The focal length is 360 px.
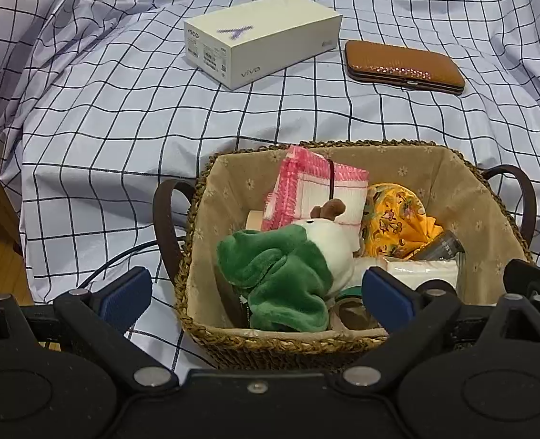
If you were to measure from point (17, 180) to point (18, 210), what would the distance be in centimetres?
5.2

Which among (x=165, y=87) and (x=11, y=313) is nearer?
(x=11, y=313)

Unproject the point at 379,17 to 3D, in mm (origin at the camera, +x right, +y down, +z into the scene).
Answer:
(186, -331, 502)

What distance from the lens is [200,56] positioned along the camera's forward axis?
1.188 ft

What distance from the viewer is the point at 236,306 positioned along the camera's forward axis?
243mm

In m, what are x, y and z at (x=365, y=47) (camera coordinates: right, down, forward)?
(0.122, -0.215, 0.399)

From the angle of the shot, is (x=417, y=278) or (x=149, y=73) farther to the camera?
(x=149, y=73)

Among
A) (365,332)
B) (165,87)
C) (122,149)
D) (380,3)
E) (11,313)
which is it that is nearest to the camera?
(11,313)

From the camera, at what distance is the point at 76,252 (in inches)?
13.06

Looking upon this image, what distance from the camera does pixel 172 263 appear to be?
0.689 feet

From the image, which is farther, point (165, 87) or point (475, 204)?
point (165, 87)

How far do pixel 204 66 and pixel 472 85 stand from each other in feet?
1.09

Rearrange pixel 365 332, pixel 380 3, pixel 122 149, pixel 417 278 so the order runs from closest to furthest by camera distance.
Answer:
1. pixel 365 332
2. pixel 417 278
3. pixel 122 149
4. pixel 380 3

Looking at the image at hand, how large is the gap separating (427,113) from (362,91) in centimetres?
7.7

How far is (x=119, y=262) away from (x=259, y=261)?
0.19 meters

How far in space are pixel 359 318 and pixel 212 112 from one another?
0.23 metres

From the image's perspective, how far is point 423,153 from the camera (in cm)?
30.2

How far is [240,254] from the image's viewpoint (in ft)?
0.69

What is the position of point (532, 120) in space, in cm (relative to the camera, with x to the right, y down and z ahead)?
(33.3, -11.6, 34.6)

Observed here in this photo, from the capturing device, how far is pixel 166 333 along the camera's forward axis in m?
0.24

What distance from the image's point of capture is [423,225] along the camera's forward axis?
29.6 centimetres

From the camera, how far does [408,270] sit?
0.794 feet

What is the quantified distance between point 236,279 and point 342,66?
0.31 m
